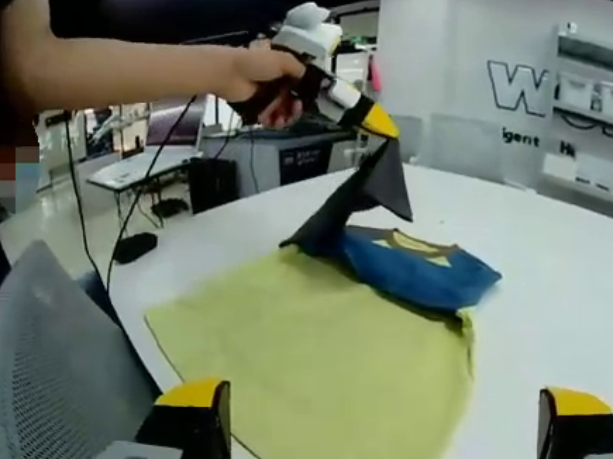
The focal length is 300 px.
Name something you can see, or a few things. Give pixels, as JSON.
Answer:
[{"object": "black sleeve", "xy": [357, 203]}, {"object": "grey mesh chair", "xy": [42, 393]}]

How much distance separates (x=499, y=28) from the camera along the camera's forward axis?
6.039 ft

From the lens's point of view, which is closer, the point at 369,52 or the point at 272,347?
the point at 272,347

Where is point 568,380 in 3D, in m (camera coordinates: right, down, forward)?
(0.261, 0.158, 0.187)

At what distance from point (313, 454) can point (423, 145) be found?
2530mm

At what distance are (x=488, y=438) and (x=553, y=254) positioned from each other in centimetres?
45.7

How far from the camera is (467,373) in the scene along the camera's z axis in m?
0.228

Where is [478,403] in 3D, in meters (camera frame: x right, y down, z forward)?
(0.145, 0.157, 0.199)

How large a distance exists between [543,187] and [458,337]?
248.1cm

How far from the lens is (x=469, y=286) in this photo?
1.126 feet

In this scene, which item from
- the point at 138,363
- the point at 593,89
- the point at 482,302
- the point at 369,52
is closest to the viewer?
the point at 138,363

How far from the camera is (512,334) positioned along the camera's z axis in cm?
27.0

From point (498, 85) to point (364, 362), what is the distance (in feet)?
9.213

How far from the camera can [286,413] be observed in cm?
22.0

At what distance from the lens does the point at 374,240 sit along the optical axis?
1.703 ft

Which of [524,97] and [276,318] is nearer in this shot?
[276,318]

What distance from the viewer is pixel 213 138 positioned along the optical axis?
112.13 inches

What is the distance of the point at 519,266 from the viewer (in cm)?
40.9
